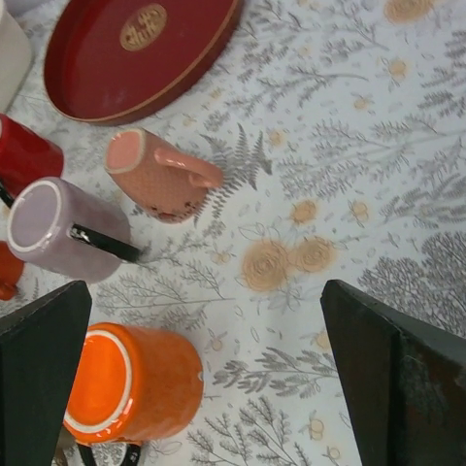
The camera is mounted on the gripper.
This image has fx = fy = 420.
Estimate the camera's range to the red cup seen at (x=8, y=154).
46.4 centimetres from the camera.
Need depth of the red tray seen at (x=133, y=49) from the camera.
Somewhere near 52.7 centimetres.
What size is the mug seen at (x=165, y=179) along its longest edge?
Somewhere around 9.9 centimetres.
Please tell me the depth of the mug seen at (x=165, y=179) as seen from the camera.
I'd say 36.1 centimetres.
